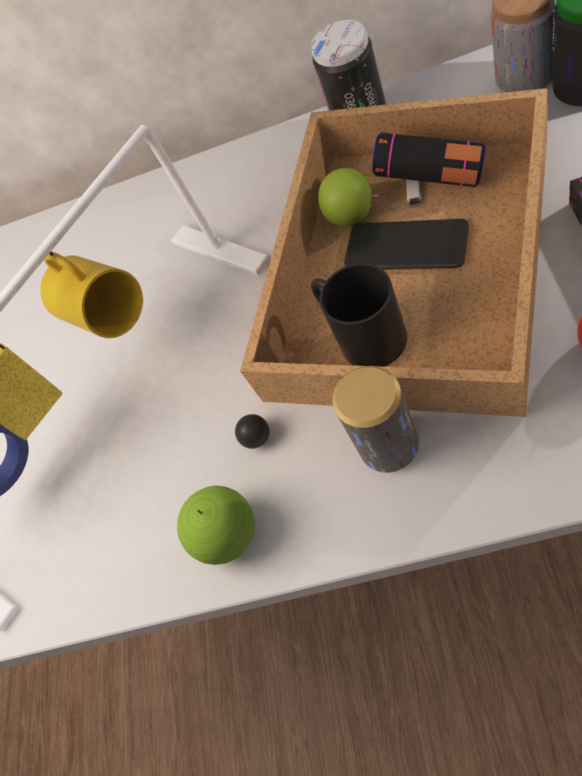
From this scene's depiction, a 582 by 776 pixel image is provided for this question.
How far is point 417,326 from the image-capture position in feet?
2.72

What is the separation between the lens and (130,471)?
2.822 ft

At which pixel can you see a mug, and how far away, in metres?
[102,299], 0.878 metres

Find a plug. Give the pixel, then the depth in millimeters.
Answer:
(413, 192), 918 millimeters

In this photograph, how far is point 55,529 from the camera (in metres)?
0.85

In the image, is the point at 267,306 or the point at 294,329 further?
the point at 294,329

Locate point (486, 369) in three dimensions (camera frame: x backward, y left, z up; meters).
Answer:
(-0.777, -0.214, 0.020)

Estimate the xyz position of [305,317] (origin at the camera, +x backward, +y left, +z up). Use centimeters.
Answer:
(-88.6, -1.8, 8.8)

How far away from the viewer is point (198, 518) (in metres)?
0.71

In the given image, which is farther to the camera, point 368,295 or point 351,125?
point 351,125

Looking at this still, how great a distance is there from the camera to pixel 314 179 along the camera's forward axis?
94.5 centimetres

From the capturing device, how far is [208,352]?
0.91 metres

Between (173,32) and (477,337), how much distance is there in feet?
2.00

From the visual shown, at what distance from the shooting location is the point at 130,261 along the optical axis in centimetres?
103.6

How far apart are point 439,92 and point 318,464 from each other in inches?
22.83

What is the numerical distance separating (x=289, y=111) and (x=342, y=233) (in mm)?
316

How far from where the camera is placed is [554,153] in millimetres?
893

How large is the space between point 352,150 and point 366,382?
448 mm

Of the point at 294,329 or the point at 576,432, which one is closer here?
the point at 576,432
